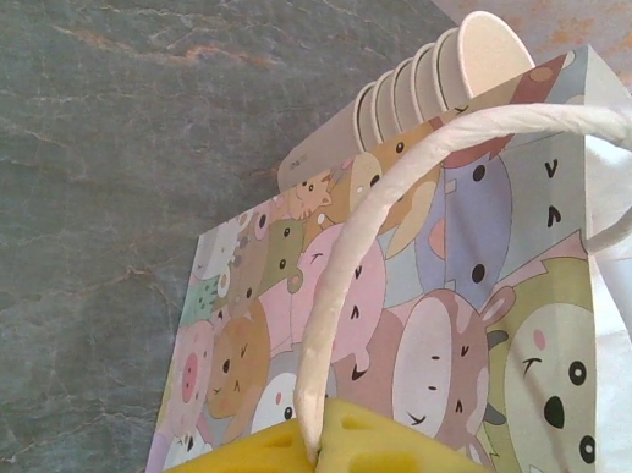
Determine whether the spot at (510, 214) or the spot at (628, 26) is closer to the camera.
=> spot at (510, 214)
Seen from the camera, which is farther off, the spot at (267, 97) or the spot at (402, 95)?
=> spot at (267, 97)
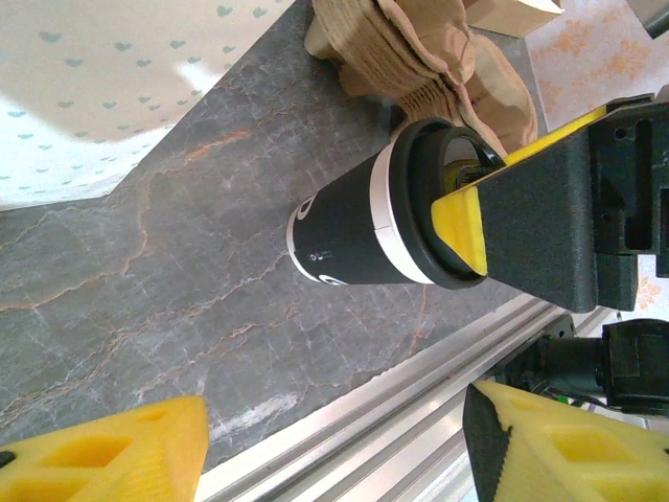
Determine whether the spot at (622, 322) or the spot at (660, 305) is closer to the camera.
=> spot at (622, 322)
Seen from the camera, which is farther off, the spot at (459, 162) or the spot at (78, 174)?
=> spot at (459, 162)
